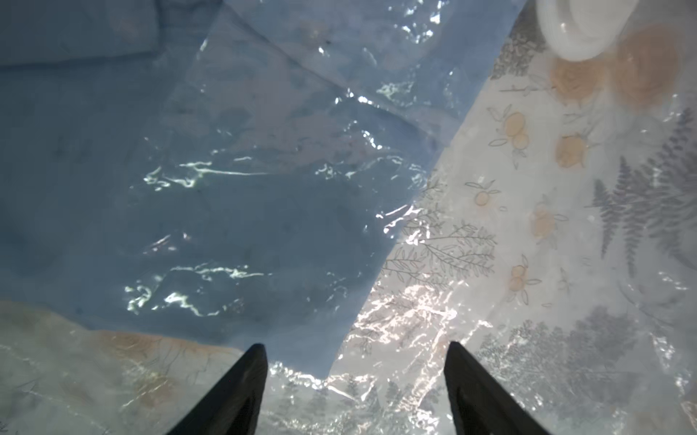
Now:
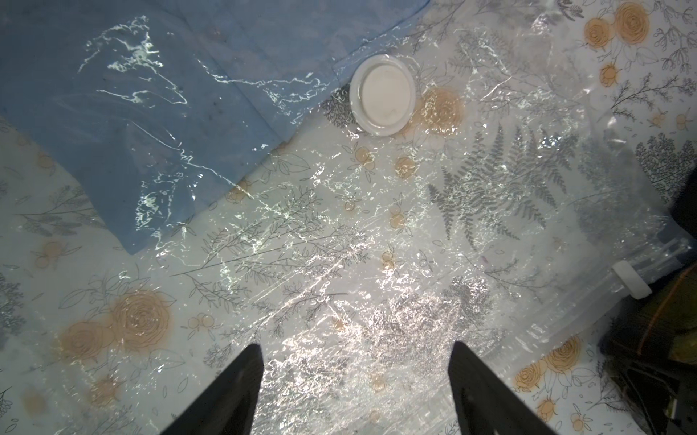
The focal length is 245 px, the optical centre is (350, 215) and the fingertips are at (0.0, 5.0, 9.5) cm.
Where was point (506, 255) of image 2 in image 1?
[669, 287]
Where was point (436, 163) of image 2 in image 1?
[614, 149]
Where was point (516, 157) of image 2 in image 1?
out of view
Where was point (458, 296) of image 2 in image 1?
[594, 330]
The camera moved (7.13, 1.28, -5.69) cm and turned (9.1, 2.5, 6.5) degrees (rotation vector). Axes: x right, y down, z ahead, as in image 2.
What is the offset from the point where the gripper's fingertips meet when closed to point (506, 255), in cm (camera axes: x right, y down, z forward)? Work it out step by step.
In image 1: (669, 287)
Lens distortion: small
With the camera's turn undone = (669, 287) rotated by (-9.1, -2.5, -6.5) degrees = (664, 289)
Parallax in x = 664 - 506 = 158 px
Pixels from centre = 664 - 350 = 314 px
Depth = (focal length * move right - pixels from centre * move ahead) / parallax = (245 * 7.13 - 314 * (-5.69)) / 158 = (1746.85 - (-1786.66)) / 158 = 3533.51 / 158 = 22.4 cm
Right of the camera ~ 14.2 cm
Down from the camera ~ 3.4 cm
From the fingertips = (right, down, depth) - fingertips = (14.2, 3.4, 22.4) - (0.0, 5.0, 9.5) = (14.2, -1.6, 12.9) cm
Between the fingers? no
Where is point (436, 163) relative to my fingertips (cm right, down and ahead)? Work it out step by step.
In image 1: (614, 149)
Lens distortion: small
With the camera's turn undone = (614, 149) rotated by (-9.1, -2.5, -6.5) degrees = (577, 165)
Parallax in x = 577 - 436 = 141 px
Pixels from centre = 577 - 350 = 227 px
Depth = (focal length * move right - pixels from centre * move ahead) / parallax = (245 * 7.13 - 227 * (-5.69)) / 141 = (1746.85 - (-1291.63)) / 141 = 3038.48 / 141 = 21.5 cm
Right of the camera ~ 7.5 cm
Down from the camera ~ -4.3 cm
From the fingertips = (right, down, depth) - fingertips = (7.5, -4.3, 21.5) - (0.0, 5.0, 9.5) = (7.5, -9.3, 12.0) cm
Between the fingers? no
